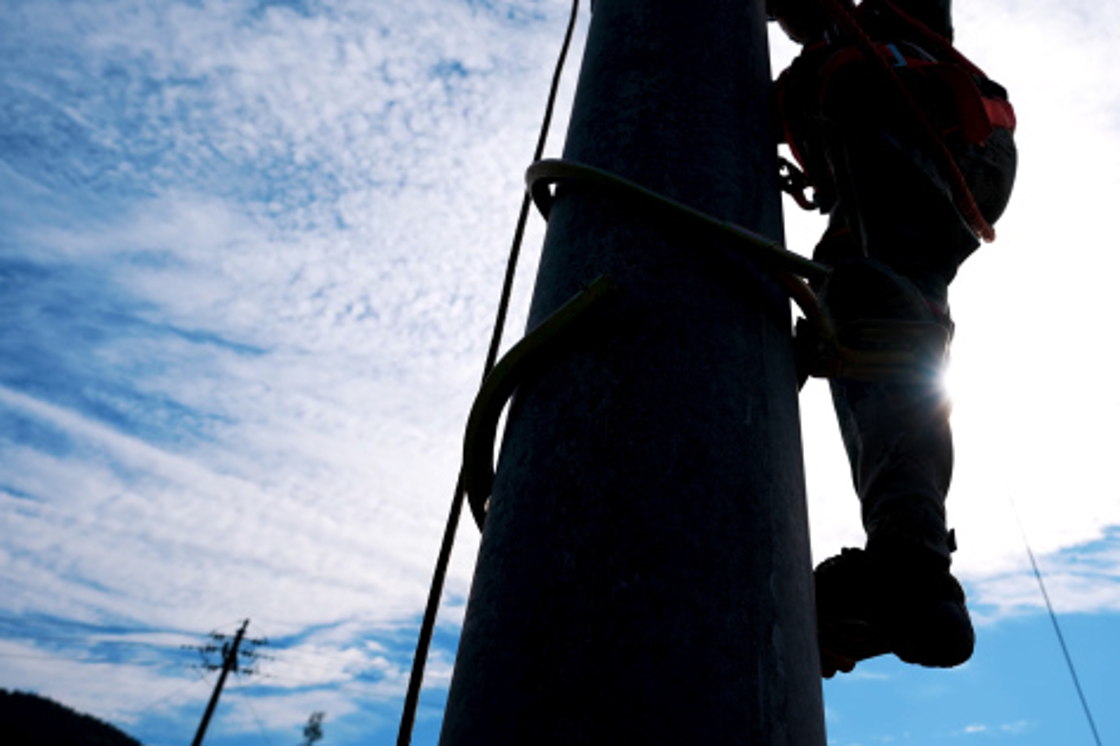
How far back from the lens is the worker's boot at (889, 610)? I'd say 177.1 centimetres.
